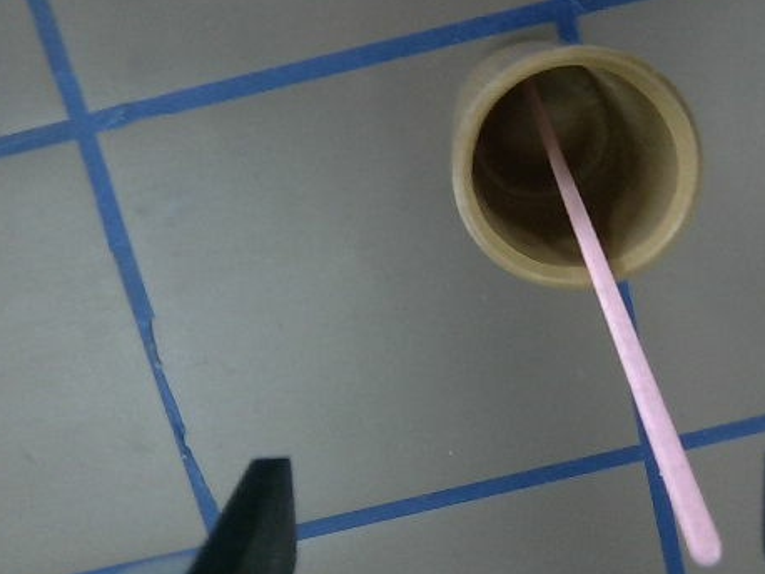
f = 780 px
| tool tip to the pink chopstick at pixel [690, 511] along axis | 29mm. |
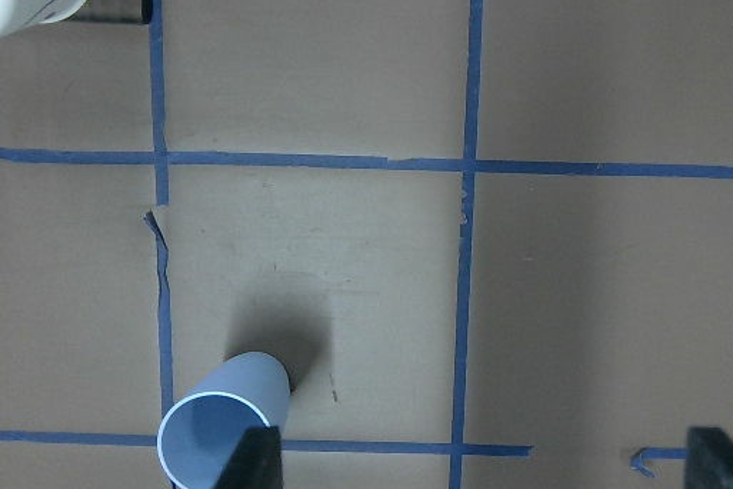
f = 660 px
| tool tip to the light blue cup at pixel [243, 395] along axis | 283mm. |
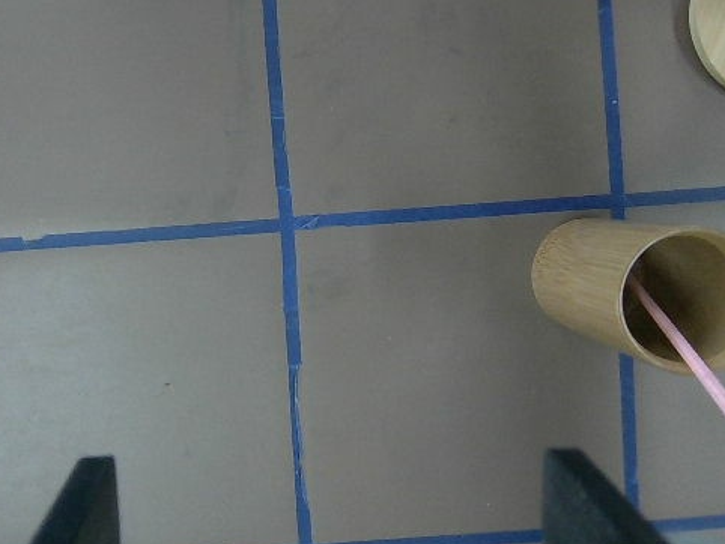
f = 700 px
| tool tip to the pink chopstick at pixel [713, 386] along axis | 195mm. |
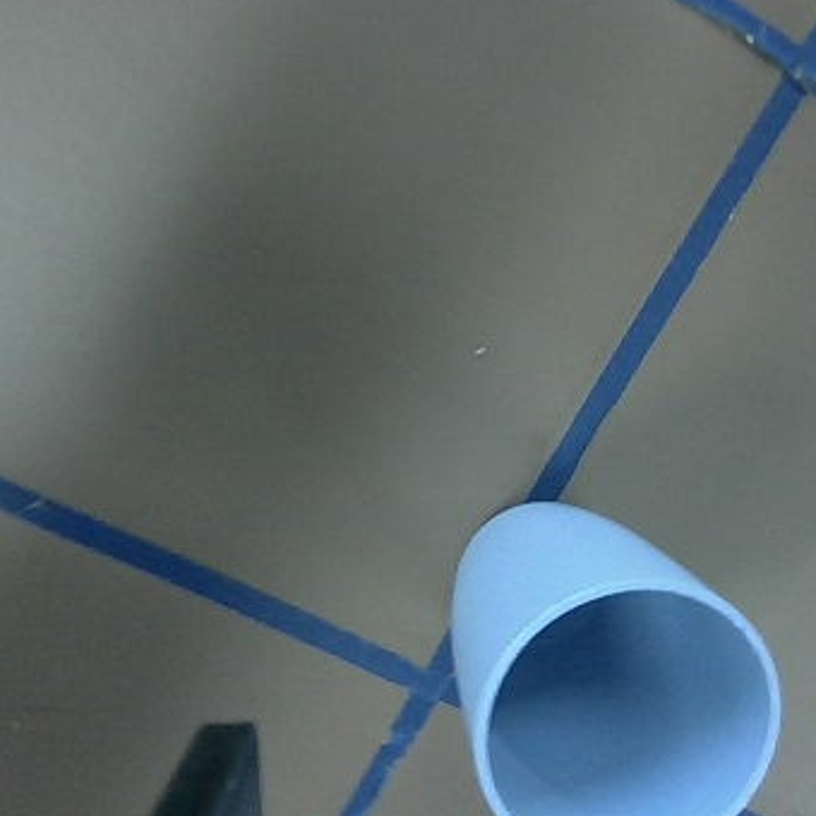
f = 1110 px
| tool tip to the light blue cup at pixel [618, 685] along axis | 190mm. |
